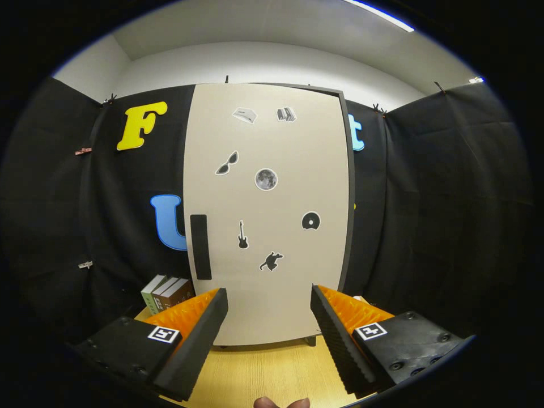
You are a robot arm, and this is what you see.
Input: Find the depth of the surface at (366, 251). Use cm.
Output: approx. 124.8 centimetres
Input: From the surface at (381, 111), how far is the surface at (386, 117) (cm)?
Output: approx. 7.4 centimetres
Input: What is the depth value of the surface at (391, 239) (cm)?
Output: approx. 115.5 centimetres
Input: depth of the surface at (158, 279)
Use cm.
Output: approx. 52.7 centimetres
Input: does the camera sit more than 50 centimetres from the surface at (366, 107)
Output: yes
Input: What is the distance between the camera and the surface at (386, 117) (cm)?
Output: approx. 111.4 centimetres
